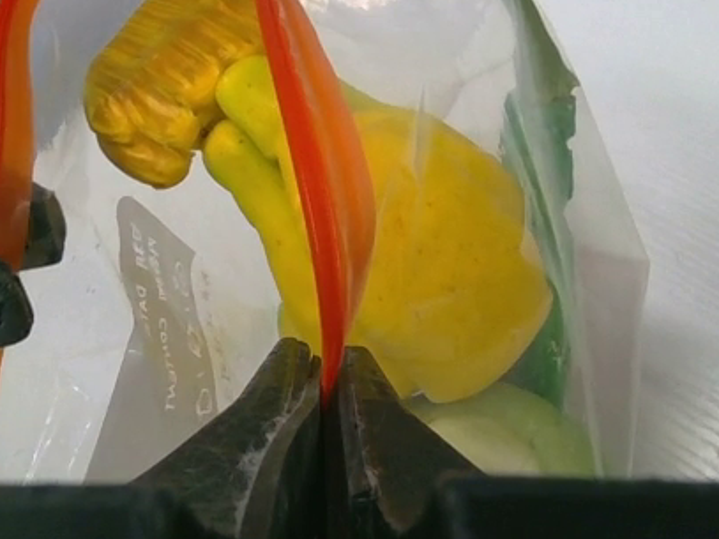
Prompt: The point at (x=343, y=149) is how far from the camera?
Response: 0.157m

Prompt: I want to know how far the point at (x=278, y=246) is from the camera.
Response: 0.166m

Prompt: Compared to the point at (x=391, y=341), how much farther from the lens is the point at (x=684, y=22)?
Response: 0.222m

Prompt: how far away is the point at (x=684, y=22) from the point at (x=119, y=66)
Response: 0.308m

